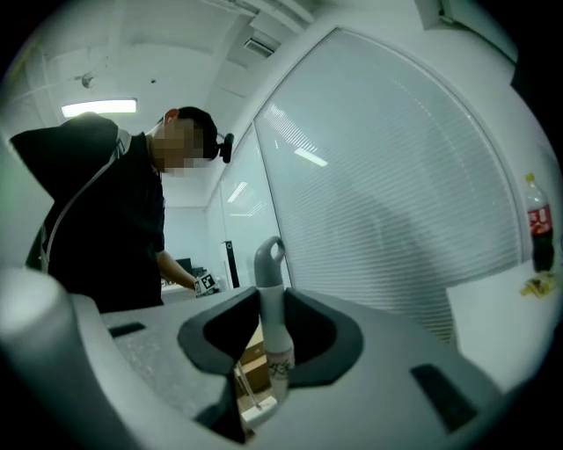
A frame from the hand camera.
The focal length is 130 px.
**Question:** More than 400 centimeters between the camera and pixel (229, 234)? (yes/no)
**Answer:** no

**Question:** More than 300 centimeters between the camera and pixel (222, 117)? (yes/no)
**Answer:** no

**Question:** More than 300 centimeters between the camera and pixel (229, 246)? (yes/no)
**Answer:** no

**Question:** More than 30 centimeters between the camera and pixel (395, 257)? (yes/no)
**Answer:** yes

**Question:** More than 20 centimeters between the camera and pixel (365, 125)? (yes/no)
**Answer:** yes

